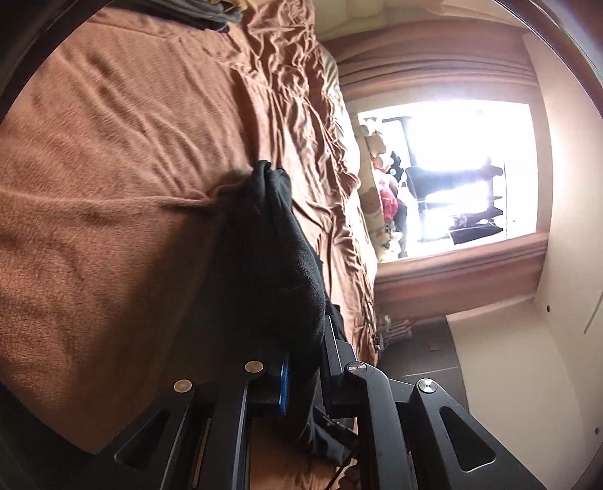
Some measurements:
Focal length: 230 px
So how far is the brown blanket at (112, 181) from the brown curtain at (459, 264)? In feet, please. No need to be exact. ~7 feet
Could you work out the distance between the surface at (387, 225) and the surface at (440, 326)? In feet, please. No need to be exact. ~4 feet
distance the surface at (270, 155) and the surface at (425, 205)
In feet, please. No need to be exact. ~7 feet
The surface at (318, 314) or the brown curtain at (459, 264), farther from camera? the brown curtain at (459, 264)
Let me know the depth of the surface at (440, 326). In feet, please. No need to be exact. ~6 feet
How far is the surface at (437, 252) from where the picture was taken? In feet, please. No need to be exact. ~5 feet
